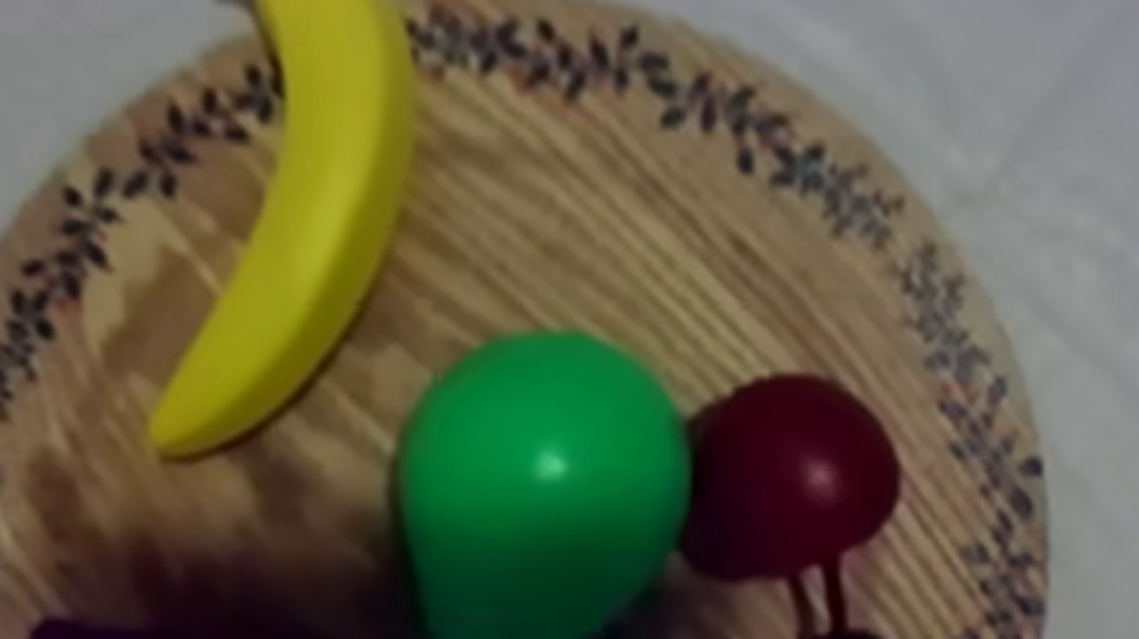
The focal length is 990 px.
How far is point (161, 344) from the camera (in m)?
0.269
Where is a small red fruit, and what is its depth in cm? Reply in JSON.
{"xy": [793, 477], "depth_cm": 21.3}
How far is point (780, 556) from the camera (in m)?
0.221
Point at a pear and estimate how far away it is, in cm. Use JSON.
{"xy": [541, 500], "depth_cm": 20.3}
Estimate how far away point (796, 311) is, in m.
0.263
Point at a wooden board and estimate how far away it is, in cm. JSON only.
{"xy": [719, 238], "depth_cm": 26.7}
